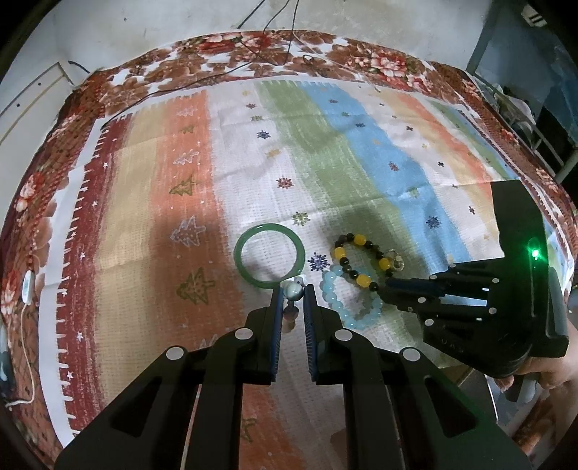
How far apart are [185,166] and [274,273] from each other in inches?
7.95

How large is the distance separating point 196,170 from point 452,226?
0.396 m

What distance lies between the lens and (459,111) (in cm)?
63.4

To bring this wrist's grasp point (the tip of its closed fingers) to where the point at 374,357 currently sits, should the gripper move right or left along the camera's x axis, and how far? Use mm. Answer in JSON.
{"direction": "right", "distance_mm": 29}

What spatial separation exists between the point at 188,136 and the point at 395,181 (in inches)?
13.72

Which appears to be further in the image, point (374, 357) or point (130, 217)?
point (130, 217)

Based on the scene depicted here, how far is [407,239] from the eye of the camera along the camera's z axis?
26.3cm

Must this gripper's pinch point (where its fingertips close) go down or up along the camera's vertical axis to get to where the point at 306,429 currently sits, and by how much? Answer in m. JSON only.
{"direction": "down", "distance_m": 0.135}

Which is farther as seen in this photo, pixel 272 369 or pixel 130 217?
pixel 130 217

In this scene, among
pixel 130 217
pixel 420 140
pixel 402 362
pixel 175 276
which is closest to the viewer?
pixel 402 362

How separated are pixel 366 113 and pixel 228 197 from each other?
0.370m

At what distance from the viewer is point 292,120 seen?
36.6cm

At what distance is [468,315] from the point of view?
0.361 feet

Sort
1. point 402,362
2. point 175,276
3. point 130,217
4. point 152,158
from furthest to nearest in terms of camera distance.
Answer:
point 152,158
point 130,217
point 175,276
point 402,362

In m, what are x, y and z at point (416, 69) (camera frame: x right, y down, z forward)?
(0.538, -0.733, 0.636)

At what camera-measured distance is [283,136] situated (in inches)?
13.28

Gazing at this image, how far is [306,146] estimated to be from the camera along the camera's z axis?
330 mm

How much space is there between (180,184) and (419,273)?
1.078 ft

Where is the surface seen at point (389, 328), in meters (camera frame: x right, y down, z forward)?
(0.103, 0.095, 0.207)

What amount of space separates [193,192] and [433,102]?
0.872 meters

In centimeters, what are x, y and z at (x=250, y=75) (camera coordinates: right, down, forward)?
(-11.0, -43.4, 46.4)

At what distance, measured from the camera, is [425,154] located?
0.371 m

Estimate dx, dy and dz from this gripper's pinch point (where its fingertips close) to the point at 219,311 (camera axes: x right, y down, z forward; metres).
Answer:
(-0.070, 0.034, 0.066)

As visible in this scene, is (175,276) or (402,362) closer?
(402,362)

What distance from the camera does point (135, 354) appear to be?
157 millimetres

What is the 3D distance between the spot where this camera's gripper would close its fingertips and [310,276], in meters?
0.099

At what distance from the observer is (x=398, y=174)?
1.063ft
